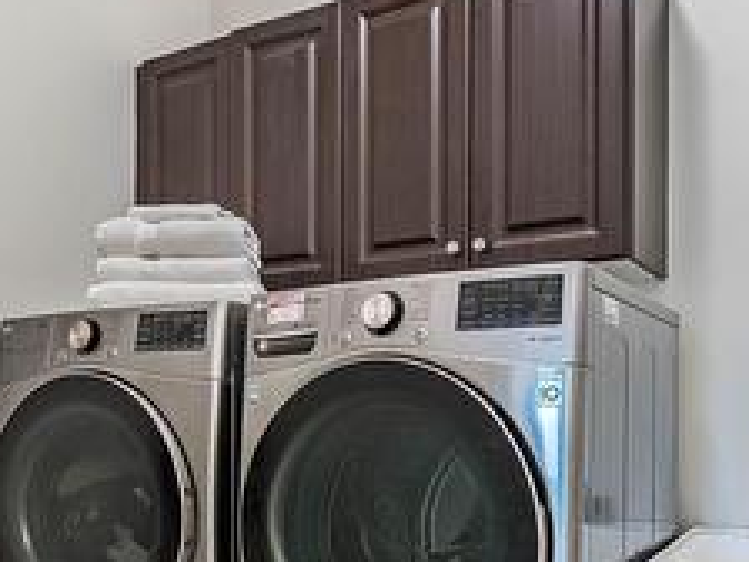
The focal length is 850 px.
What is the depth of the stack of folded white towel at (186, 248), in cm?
188.0
